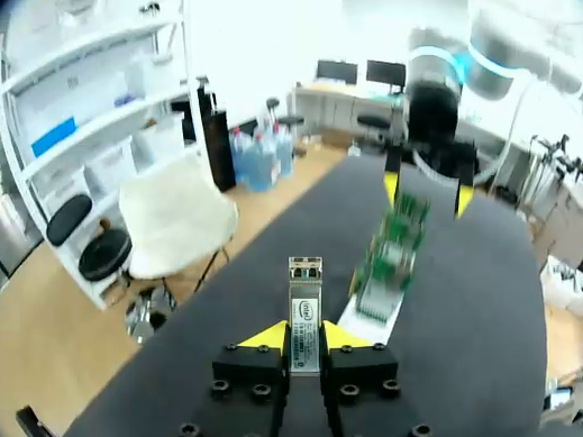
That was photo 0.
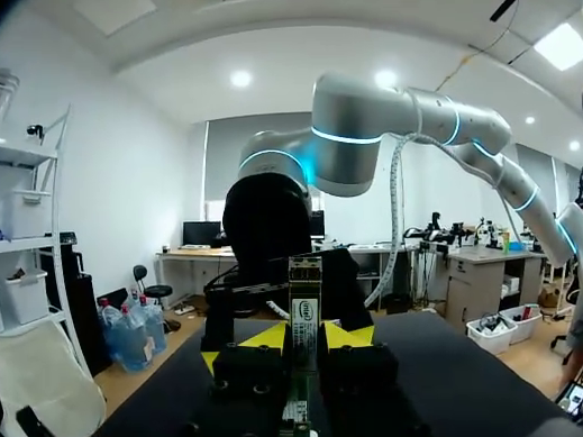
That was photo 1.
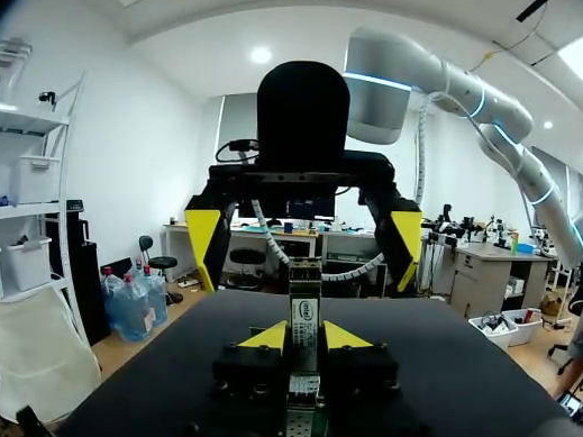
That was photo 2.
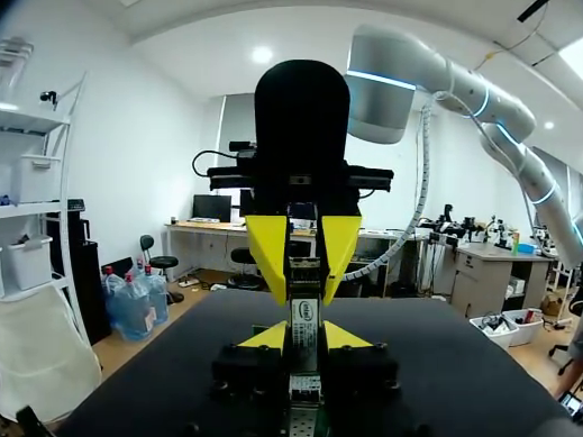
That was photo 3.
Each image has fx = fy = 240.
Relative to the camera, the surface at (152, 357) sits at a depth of 0.29 m.
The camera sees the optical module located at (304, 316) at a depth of 0.11 m.
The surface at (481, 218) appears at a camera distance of 2.46 m.
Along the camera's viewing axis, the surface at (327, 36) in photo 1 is 1.53 m out.
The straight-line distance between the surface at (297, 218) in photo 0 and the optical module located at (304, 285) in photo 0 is 0.42 m.
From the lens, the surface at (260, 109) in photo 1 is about 2.95 m away.
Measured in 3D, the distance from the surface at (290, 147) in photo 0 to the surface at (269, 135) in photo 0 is 0.23 m.
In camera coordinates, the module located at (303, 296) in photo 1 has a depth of 0.11 m.
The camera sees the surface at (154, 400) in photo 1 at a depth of 0.25 m.
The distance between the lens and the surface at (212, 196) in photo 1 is 3.21 m.
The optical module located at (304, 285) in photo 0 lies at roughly 0.12 m from the camera.
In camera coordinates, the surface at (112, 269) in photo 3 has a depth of 1.70 m.
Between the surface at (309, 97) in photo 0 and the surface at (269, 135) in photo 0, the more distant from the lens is the surface at (309, 97) in photo 0.
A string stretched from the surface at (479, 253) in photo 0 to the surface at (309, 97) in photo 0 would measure 3.15 m.
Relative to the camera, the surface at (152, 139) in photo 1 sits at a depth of 2.41 m.
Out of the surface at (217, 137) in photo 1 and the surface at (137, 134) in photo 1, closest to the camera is the surface at (137, 134) in photo 1.
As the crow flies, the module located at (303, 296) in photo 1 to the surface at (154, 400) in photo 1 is 0.37 m.
